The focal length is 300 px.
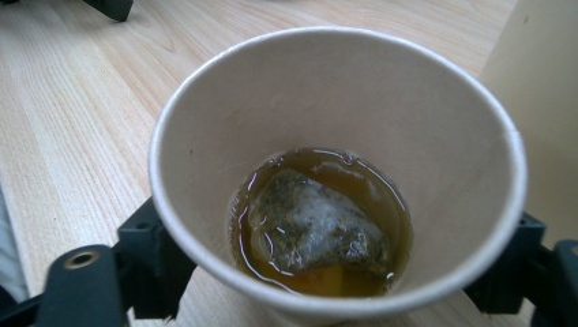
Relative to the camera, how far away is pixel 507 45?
0.387 ft

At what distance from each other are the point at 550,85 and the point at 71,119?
0.776 ft

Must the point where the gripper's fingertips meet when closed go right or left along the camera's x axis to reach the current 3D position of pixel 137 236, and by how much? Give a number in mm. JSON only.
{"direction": "left", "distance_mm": 39}

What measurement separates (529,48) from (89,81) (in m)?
0.248

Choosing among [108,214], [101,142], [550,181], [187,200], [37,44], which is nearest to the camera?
[187,200]

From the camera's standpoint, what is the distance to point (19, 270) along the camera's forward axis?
0.126 metres

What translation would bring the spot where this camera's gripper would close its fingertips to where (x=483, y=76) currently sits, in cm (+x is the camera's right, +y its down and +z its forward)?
(8.1, -4.6, 2.4)

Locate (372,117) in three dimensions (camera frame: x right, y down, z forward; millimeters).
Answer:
(23, -12, 79)

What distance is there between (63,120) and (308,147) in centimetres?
17.4

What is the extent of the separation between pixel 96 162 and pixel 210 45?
0.122 metres

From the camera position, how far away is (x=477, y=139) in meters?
0.056

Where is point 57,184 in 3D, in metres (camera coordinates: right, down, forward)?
(-0.120, 0.011, 0.154)

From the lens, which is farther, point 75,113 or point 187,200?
point 75,113

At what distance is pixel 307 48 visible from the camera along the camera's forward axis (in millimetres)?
71

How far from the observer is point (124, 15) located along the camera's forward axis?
252mm

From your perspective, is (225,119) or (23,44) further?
(23,44)

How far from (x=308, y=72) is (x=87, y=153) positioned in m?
0.150

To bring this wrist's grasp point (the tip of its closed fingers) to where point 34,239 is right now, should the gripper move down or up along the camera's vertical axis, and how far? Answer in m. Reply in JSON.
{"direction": "down", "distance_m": 0.028}

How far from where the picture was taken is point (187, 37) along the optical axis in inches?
9.39

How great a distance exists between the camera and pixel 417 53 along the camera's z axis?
6.4 cm

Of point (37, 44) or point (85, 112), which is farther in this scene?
point (37, 44)

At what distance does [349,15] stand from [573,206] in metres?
0.210

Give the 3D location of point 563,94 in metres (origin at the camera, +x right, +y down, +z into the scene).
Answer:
(0.084, -0.021, 0.090)

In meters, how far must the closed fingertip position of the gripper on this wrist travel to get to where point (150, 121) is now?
0.119

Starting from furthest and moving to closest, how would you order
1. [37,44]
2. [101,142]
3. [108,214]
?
[37,44], [101,142], [108,214]

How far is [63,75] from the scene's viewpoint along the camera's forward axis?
0.212 meters

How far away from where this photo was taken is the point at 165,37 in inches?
9.45
